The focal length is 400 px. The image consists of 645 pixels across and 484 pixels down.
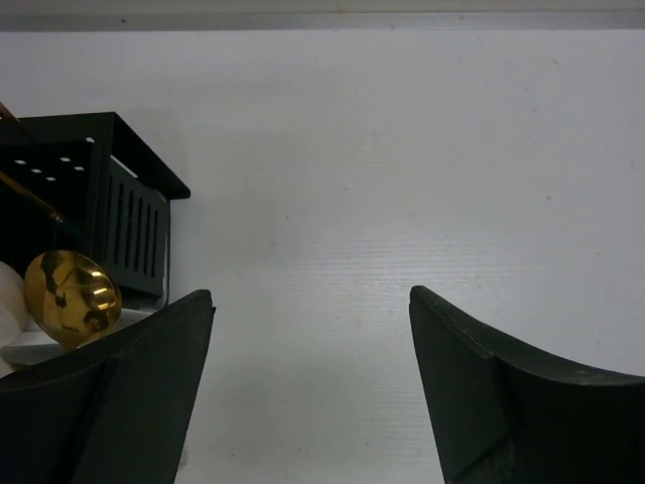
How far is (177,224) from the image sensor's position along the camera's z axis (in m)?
0.337

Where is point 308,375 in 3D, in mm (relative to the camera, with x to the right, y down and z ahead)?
(-12, 102, 309)

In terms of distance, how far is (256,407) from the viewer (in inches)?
11.98

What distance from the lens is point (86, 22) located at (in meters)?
0.387

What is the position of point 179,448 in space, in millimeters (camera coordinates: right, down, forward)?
(-42, 59, 115)

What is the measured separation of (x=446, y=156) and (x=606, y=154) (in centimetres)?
14.2

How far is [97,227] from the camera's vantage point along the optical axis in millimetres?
206

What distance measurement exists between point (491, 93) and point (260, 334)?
0.973 ft

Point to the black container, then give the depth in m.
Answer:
(122, 202), 0.243 m

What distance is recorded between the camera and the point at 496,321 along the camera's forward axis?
0.317 m

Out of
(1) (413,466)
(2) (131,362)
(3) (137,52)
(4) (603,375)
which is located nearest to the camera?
(4) (603,375)

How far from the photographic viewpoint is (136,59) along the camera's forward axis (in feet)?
1.226

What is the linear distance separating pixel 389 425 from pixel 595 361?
170 millimetres

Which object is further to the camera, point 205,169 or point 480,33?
point 480,33

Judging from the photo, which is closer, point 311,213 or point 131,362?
point 131,362

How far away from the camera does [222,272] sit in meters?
0.328

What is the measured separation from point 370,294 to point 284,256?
0.077 meters

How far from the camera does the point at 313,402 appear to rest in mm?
305
